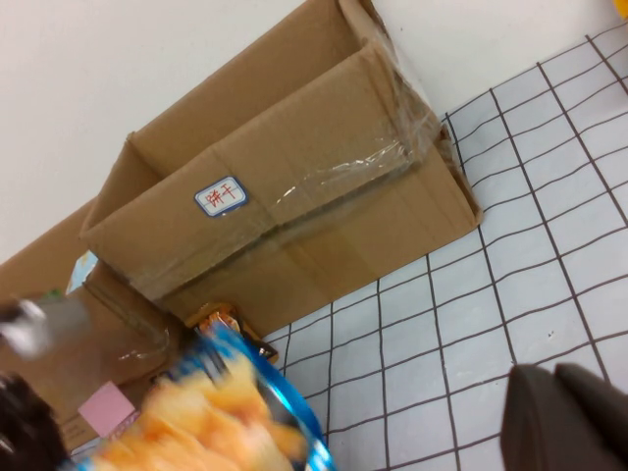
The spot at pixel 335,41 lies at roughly 55.6cm from the camera.
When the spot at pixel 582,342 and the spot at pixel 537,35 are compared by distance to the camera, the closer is the spot at pixel 582,342.
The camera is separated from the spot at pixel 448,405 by 39.7cm.
